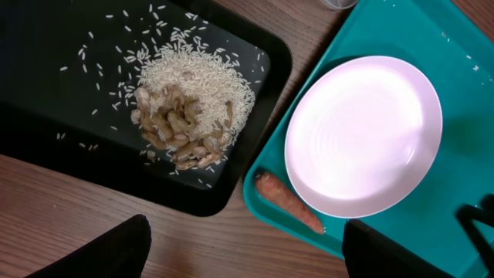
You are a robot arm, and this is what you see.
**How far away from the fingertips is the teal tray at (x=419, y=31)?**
The fingertips are 29.7 cm from the teal tray at (x=419, y=31).

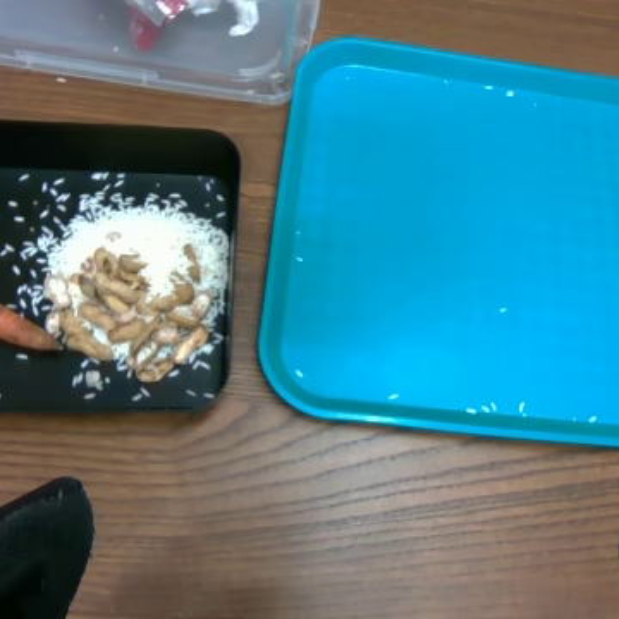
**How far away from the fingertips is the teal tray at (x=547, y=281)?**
The fingertips are 34.1 cm from the teal tray at (x=547, y=281).

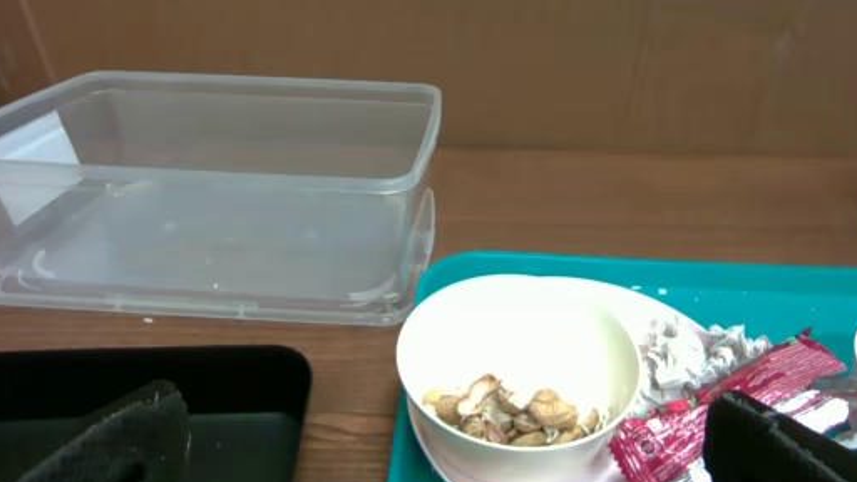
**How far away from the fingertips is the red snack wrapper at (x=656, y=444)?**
The fingertips are 17.3 cm from the red snack wrapper at (x=656, y=444).

